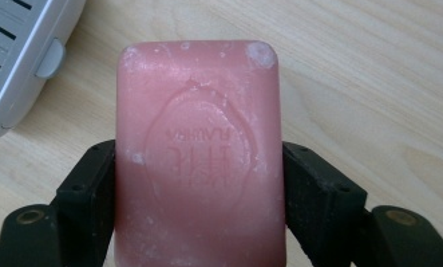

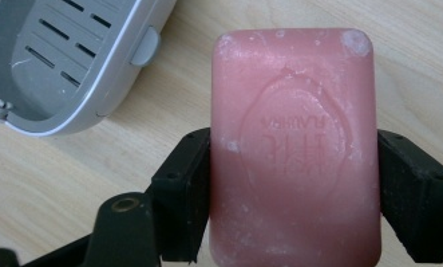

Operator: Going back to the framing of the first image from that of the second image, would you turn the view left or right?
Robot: Right.
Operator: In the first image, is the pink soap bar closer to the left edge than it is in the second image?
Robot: Yes.
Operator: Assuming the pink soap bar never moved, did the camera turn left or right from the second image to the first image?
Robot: Right.
